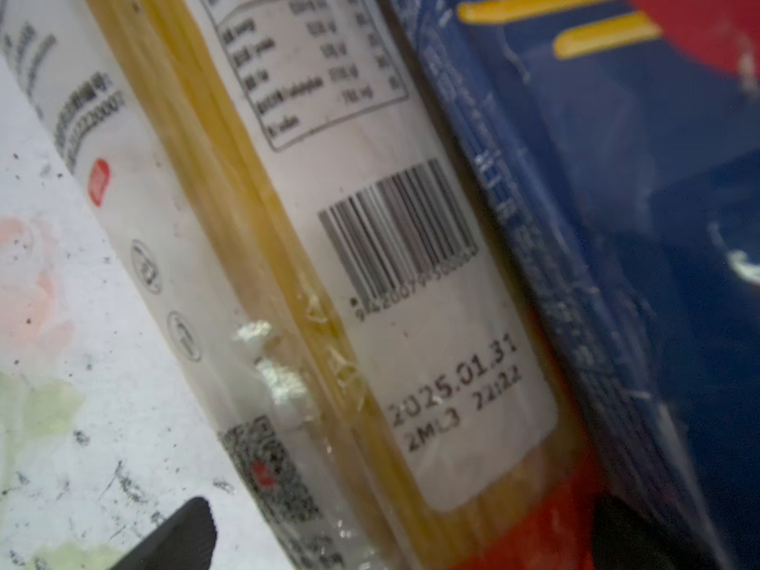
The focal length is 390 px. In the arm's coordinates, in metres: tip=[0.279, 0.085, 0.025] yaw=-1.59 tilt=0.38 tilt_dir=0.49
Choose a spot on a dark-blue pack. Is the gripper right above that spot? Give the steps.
Dark-blue pack: at (700, 97)
Going straight down, the gripper lands at: (397, 519)
Error right in the picture ~ 0.045 m
Error up in the picture ~ 0.081 m
Picture right, in the arm's axes = (cos(yaw), sin(yaw)) = (cos(-1.59), sin(-1.59)) = (-0.019, -1.000)
Picture up, in the arm's axes = (-sin(yaw), cos(yaw)) = (1.000, -0.019)
Move = error right * picture right + error up * picture up = 0.045 * (-0.019, -1.000) + 0.081 * (1.000, -0.019) = (0.080, -0.047) m
New position = tip + move = (0.279, 0.085) + (0.080, -0.047) = (0.359, 0.038) m
Length of the move = sqrt(0.080**2 + (-0.047)**2) = 0.093 m
Lined up (within 0.02 m)? 0.093 >= 0.02, so no
